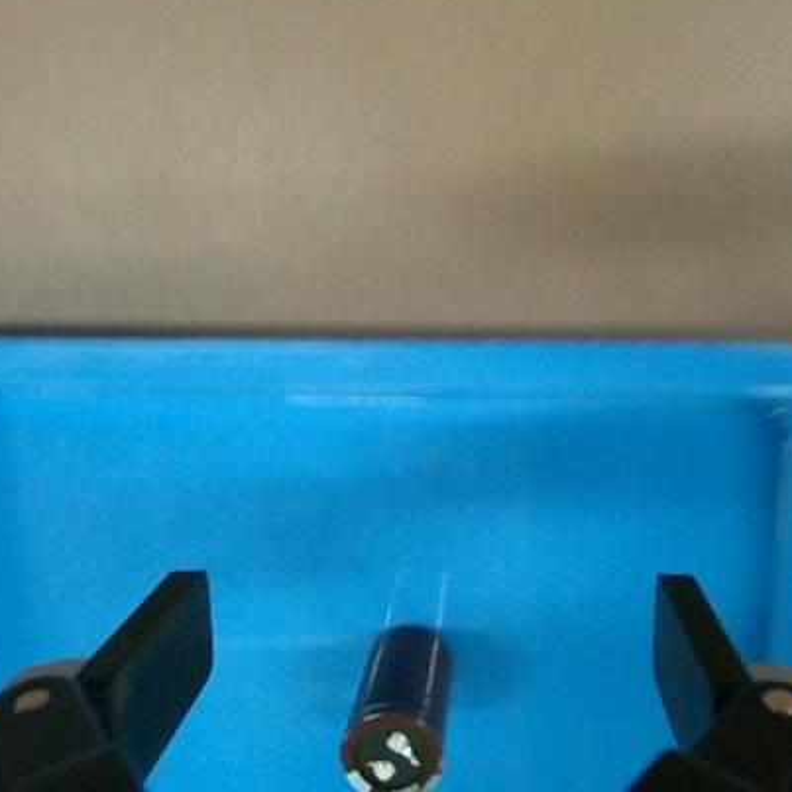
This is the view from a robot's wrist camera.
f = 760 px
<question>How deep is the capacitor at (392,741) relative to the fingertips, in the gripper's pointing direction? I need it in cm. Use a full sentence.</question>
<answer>In the pointing direction, the distance still to close between the jaws and the capacitor at (392,741) is 3.7 centimetres.</answer>
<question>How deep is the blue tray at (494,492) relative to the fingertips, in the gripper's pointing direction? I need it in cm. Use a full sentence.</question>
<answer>In the pointing direction, the distance still to close between the jaws and the blue tray at (494,492) is 8.6 centimetres.</answer>
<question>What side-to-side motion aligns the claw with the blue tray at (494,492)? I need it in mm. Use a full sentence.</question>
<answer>The lateral move that lines the hand up with the blue tray at (494,492) is 15 millimetres to the right.</answer>
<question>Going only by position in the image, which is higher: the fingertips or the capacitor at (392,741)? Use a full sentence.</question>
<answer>The fingertips are higher in the image.</answer>
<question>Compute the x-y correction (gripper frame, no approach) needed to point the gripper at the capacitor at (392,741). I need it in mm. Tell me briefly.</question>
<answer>Move 14 millimetres to the left and 54 millimetres down.</answer>
